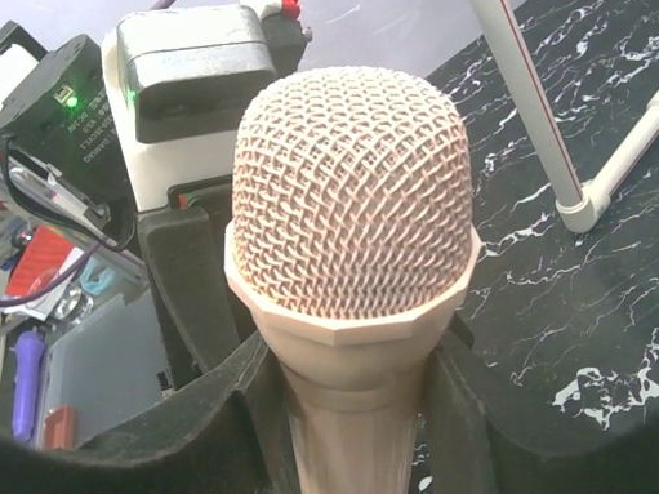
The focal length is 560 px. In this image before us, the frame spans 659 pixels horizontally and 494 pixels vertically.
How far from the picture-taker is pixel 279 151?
3.73 inches

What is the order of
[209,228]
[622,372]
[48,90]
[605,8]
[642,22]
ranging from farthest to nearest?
[605,8]
[642,22]
[622,372]
[48,90]
[209,228]

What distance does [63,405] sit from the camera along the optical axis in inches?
36.73

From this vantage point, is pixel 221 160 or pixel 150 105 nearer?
pixel 150 105

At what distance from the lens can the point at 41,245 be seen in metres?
1.287

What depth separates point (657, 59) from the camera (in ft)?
2.160

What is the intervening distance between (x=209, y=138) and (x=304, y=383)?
102 mm

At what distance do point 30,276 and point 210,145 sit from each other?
1.211 metres

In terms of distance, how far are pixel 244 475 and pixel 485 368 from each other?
0.046 meters

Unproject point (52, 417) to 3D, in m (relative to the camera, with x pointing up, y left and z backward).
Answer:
(-0.278, 0.451, -0.929)

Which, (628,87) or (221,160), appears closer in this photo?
(221,160)

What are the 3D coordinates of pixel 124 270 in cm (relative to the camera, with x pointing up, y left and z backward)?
(-4.2, 36.6, -102.5)

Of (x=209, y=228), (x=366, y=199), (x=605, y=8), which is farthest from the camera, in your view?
(x=605, y=8)

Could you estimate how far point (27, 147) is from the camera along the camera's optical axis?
237 mm

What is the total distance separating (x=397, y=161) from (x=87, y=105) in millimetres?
183

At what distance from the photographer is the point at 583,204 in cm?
54.8

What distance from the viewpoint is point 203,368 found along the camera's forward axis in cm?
18.6

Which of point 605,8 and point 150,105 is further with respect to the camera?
point 605,8

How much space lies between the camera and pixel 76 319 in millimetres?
1105

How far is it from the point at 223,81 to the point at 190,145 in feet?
0.095

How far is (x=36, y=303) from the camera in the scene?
115.1cm

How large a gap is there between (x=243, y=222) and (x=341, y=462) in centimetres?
6.3

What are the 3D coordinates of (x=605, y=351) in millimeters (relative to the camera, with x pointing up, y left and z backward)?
(-97, -257, -501)
